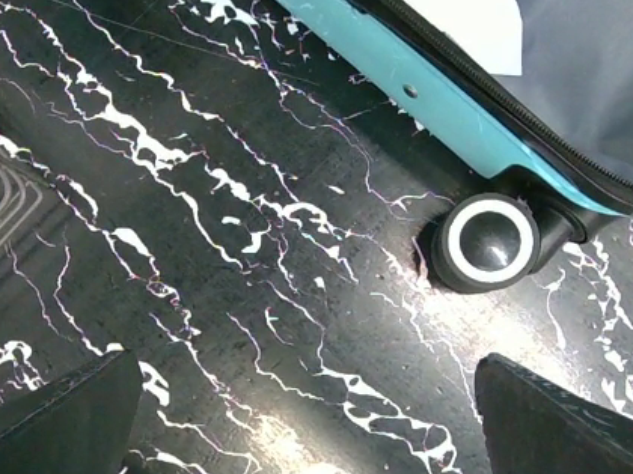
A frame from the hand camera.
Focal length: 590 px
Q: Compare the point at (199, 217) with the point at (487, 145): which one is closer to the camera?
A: the point at (487, 145)
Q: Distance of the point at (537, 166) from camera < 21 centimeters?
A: no
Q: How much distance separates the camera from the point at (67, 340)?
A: approximately 36.5 centimeters
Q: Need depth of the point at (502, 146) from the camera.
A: approximately 30.5 centimeters
